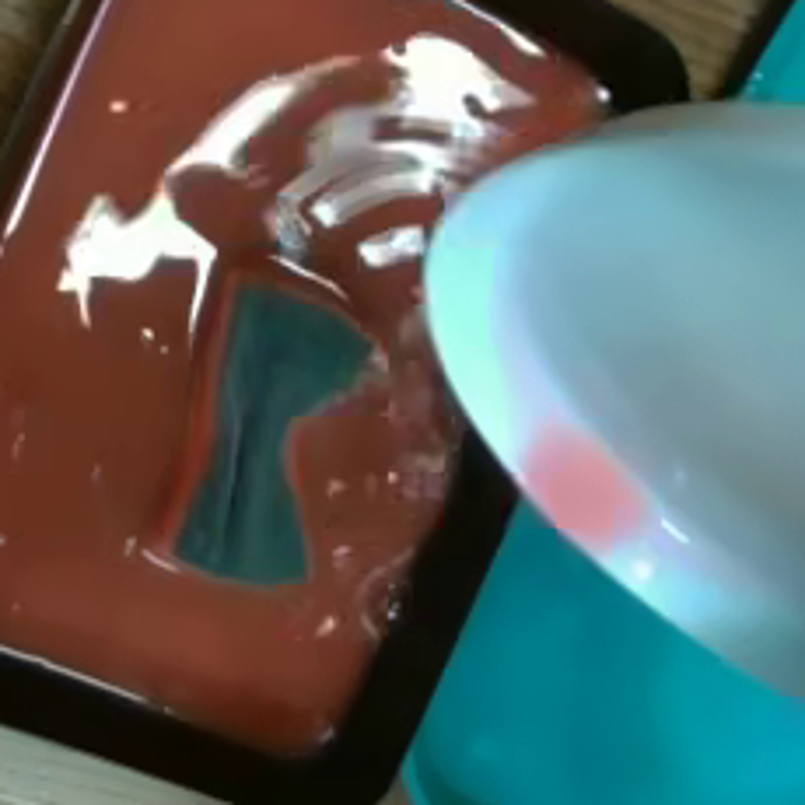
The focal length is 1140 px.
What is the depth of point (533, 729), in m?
0.404
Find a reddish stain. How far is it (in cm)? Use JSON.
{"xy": [579, 477], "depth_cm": 25.9}
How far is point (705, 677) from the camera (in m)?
0.418
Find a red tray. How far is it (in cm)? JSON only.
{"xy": [64, 421], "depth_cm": 35.2}
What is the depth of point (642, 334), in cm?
22.1
